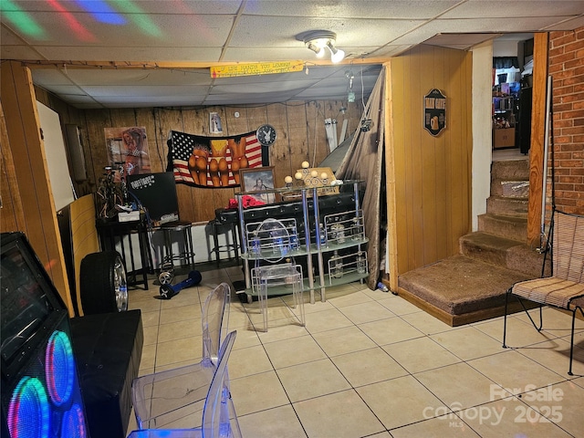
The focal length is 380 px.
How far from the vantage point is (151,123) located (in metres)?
5.43

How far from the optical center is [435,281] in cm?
353

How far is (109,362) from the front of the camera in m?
2.21

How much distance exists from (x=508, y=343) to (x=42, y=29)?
3700mm

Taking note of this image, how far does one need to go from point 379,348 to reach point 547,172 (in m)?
2.18

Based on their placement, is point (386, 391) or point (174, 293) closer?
point (386, 391)

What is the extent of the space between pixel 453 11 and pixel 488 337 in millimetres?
2352

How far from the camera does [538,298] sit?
254 cm

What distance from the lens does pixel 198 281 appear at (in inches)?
181

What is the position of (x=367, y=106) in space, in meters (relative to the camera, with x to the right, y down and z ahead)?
(0.82, -1.23, 4.11)

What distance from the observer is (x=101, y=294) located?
10.5 ft

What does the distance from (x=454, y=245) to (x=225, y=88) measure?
10.4ft

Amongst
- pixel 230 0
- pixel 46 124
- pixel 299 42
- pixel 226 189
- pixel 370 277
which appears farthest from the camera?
pixel 226 189

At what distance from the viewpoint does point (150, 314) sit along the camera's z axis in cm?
382

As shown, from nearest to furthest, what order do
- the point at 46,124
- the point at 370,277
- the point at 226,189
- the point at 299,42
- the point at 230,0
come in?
the point at 230,0
the point at 299,42
the point at 46,124
the point at 370,277
the point at 226,189

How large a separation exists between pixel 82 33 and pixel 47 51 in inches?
19.9

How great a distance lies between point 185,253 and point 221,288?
11.5 ft

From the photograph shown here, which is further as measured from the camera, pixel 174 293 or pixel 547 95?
pixel 174 293

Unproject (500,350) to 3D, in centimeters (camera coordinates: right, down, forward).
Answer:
(148, 94, 268)

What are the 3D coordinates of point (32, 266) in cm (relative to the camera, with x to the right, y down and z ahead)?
(-90, 17, 131)

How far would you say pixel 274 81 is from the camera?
427cm

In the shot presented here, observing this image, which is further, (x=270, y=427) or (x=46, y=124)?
(x=46, y=124)

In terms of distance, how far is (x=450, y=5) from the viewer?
7.74ft
